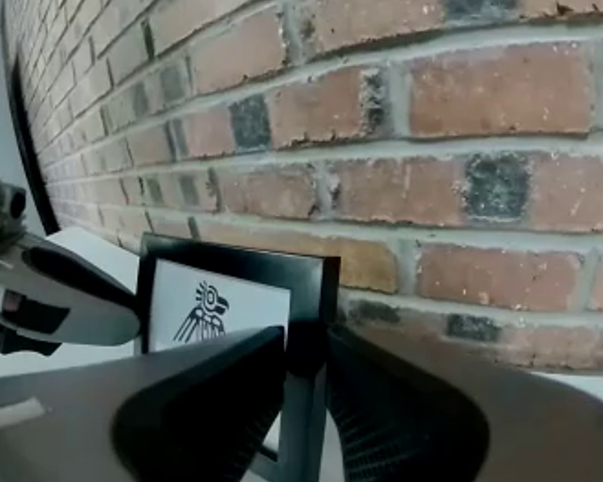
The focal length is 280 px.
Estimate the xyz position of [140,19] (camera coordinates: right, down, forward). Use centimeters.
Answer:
(-18.6, -24.0, 22.3)

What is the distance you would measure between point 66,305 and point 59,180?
0.84 meters

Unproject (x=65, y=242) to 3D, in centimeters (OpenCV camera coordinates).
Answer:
(-58.9, 2.5, 57.7)

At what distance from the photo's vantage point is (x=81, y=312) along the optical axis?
14.4 centimetres

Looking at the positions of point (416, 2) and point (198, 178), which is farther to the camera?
point (198, 178)

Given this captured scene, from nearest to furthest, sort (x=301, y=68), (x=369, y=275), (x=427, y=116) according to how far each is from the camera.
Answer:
(x=427, y=116) → (x=301, y=68) → (x=369, y=275)

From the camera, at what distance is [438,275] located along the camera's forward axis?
7.21 inches

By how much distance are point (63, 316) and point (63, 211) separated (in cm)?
96.8

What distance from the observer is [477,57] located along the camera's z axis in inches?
4.32

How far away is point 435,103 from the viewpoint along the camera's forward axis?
0.439 ft

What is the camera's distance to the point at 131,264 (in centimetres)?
41.4

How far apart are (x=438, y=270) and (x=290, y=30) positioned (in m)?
0.20

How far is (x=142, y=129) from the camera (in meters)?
0.30

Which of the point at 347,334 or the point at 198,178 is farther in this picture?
the point at 198,178

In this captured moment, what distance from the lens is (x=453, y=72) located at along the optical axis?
4.74 inches

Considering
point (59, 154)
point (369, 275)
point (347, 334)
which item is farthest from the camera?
point (59, 154)

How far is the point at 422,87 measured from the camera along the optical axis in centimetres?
13.3

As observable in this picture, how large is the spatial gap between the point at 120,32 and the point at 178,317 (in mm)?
354

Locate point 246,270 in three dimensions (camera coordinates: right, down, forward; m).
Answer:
(-0.026, 0.014, 0.131)

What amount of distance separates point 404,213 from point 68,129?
2.282 ft

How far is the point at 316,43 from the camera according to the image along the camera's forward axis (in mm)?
151

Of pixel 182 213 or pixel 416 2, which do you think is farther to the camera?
pixel 182 213

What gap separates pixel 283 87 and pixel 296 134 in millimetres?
36
